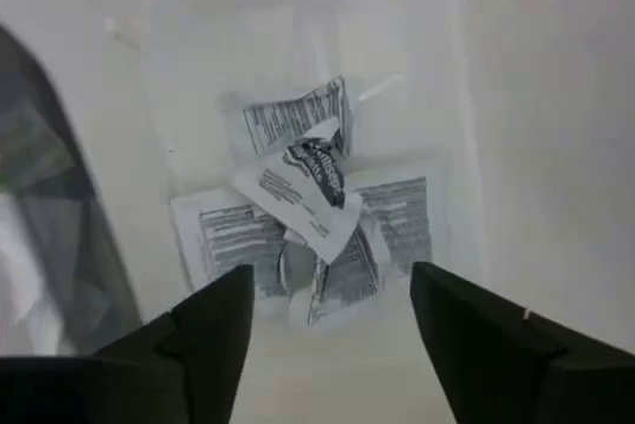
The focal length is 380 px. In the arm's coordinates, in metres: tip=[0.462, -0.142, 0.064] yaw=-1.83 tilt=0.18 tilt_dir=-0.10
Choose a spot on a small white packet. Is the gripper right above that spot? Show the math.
Small white packet: pixel (290, 181)
Spot straight below the gripper: (323, 240)
Gap right in the image ≈ -0.012 m
Gap up in the image ≈ 0.023 m
Image right, in the arm's axes = (cos(yaw), sin(yaw)) = (cos(-1.83), sin(-1.83)) = (-0.256, -0.967)
Image up, in the arm's axes = (-sin(yaw), cos(yaw)) = (0.967, -0.256)
Move = gap right × image right + gap up × image up = -0.012 × (-0.256, -0.967) + 0.023 × (0.967, -0.256) = (0.025, 0.006) m
Target = tip + move = (0.462, -0.142) + (0.025, 0.006) = (0.487, -0.136) m
Length of the move = √(0.025² + 0.006²) = 0.026 m
Lined up (within 0.02 m)? 0.026 ≥ 0.02, so no
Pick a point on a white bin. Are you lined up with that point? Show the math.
White bin: pixel (510, 82)
Spot straight below the gripper: (323, 240)
Gap right in the image ≈ 0.072 m
Gap up in the image ≈ 0.060 m
Image right, in the arm's axes = (cos(yaw), sin(yaw)) = (cos(-1.83), sin(-1.83)) = (-0.256, -0.967)
Image up, in the arm's axes = (-sin(yaw), cos(yaw)) = (0.967, -0.256)
Move = gap right × image right + gap up × image up = 0.072 × (-0.256, -0.967) + 0.060 × (0.967, -0.256) = (0.040, -0.085) m
Target = tip + move = (0.462, -0.142) + (0.040, -0.085) = (0.502, -0.227) m
Length of the move = √(0.040² + (-0.085)²) = 0.094 m
Lined up (within 0.02 m)? 0.094 ≥ 0.02, so no
